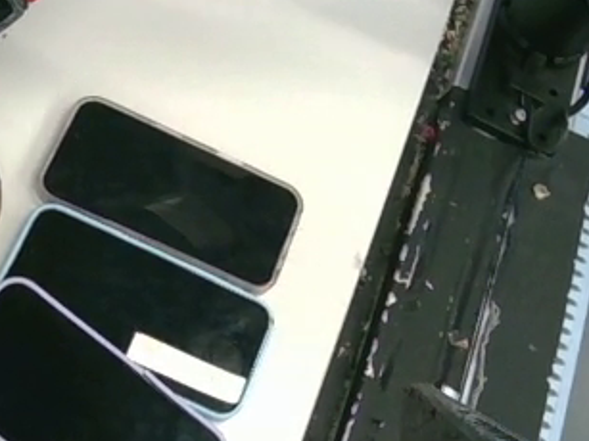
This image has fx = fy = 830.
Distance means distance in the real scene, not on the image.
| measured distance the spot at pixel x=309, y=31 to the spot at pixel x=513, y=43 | 15 centimeters |
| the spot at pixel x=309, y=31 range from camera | 58 centimeters |
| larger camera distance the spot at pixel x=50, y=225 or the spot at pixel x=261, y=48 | the spot at pixel x=261, y=48 |
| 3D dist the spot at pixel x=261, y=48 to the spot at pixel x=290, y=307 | 18 centimeters |
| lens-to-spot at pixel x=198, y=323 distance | 46 centimeters |
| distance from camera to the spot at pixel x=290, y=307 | 49 centimeters |
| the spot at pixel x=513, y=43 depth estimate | 62 centimeters |
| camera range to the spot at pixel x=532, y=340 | 54 centimeters |
